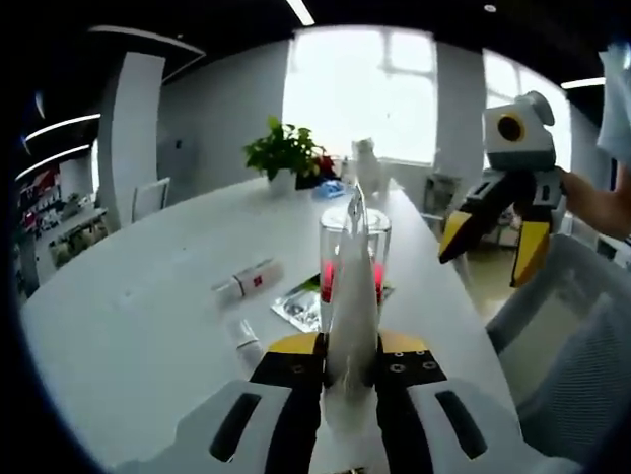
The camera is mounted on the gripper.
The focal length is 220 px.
From the lens, pixel (365,309) is about 7.6cm away.
Depth-wise, pixel (407,141) exceeds pixel (259,267) by 169.5cm.
Pixel (499,243) appears at a camera distance of 192.1cm.
From pixel (407,141) to pixel (499,243) it is 168.7cm.
The vector from pixel (365,309) to pixel (259,267) has a length of 27.6cm.
Between pixel (340,391) and pixel (236,291), the object deeper in the scene is pixel (236,291).
The depth at pixel (506,234) is 184.7cm.
